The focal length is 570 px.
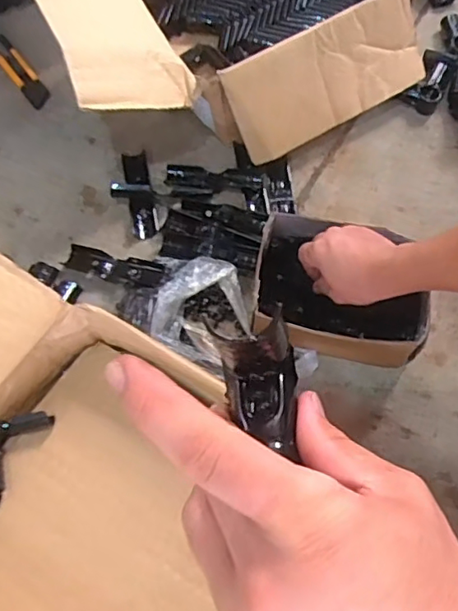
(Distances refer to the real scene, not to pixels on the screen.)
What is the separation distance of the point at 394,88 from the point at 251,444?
72.7 centimetres

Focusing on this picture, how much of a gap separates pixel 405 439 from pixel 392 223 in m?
0.288

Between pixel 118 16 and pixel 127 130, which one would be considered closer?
pixel 118 16

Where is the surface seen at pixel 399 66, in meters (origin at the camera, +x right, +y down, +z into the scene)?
(0.246, -0.347, 0.775)

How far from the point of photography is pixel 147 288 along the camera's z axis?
0.720 metres

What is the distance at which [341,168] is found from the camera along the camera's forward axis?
0.789m

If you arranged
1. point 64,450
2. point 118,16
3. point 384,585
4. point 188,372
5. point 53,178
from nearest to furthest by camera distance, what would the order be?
point 384,585 → point 188,372 → point 64,450 → point 118,16 → point 53,178

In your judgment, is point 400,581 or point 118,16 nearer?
point 400,581

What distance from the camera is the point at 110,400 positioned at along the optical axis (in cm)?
65.8

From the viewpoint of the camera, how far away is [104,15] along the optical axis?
2.333 feet

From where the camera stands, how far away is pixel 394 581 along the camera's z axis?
0.187m

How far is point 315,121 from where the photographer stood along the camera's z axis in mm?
747

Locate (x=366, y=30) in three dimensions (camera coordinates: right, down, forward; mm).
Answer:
(188, -379, 738)

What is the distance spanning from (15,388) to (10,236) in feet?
0.826

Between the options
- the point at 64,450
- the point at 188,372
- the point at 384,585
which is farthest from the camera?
the point at 64,450

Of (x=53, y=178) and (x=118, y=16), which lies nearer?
(x=118, y=16)

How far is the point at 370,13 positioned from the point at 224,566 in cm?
73.8

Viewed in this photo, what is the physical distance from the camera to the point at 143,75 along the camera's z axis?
0.699 m

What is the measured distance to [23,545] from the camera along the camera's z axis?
621 millimetres

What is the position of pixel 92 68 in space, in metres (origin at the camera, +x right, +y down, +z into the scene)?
(-0.154, -0.275, 0.671)

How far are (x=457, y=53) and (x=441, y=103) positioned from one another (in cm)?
8.5

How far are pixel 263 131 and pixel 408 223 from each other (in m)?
0.233

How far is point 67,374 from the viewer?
0.682m
